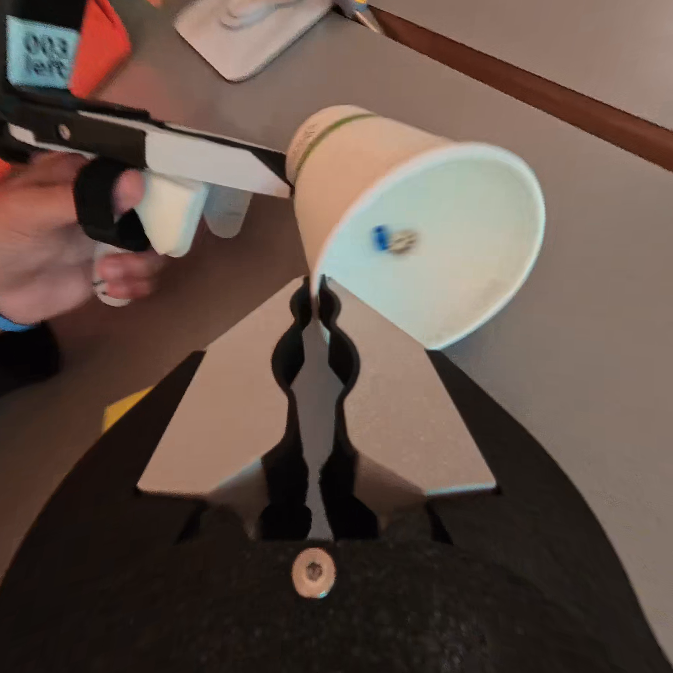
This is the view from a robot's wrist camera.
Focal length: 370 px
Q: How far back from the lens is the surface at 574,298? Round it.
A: 18 centimeters
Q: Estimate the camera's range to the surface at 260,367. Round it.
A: 9 centimeters
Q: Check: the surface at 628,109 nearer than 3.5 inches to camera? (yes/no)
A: no
